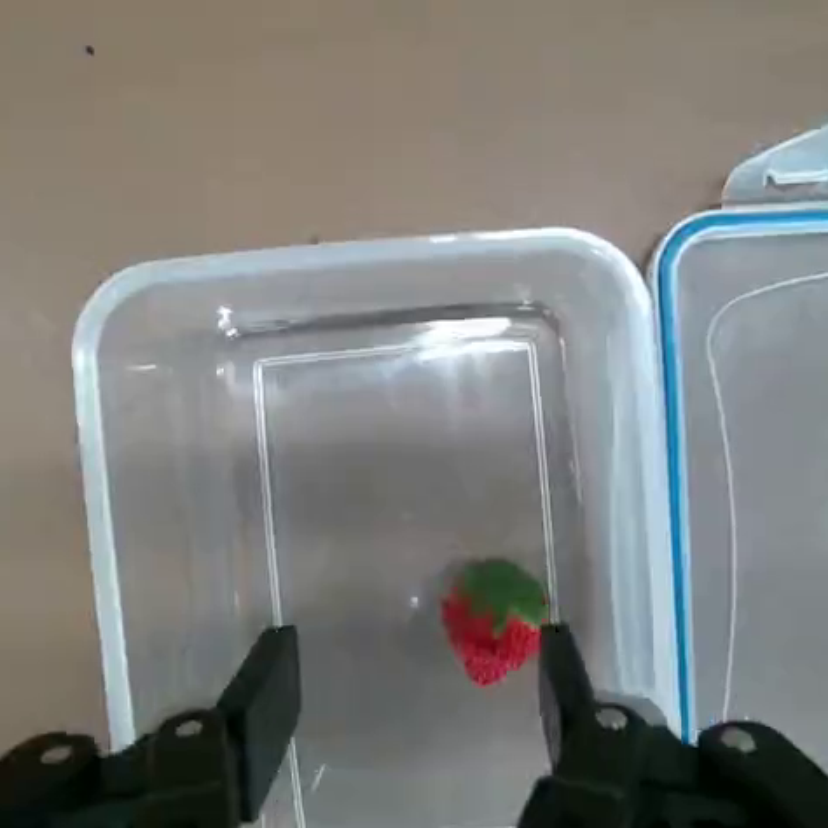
1. The small red strawberry at pixel column 491, row 631: how wide? Give it in cm.
3.4
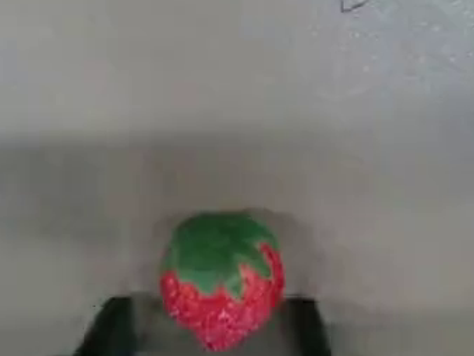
2. The strawberry at pixel column 222, row 282: how wide? Give it in cm.
3.4
